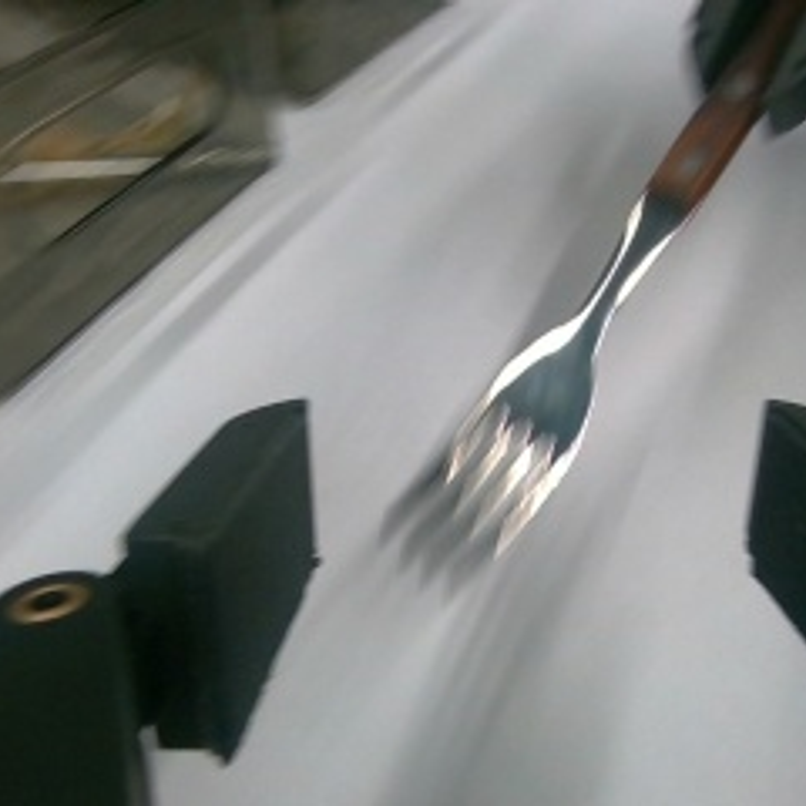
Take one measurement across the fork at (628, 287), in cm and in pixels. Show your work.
Physical span ≈ 13.3 cm
Edges: (461, 523), (765, 96)
Span in pixels = √((765 − 461)² + (523 − 96)²) = 524 px
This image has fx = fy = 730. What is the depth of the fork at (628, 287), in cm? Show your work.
Distance = focal length × physical span ÷ span in pixels = 730 × 13.3 ÷ 524 = 18.5 cm
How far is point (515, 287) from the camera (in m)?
0.251
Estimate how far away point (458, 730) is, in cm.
15.8
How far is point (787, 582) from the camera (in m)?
0.092
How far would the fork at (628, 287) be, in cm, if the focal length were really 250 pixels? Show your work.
Distance = focal length × physical span ÷ span in pixels = 250 × 13.3 ÷ 524 = 6.3 cm
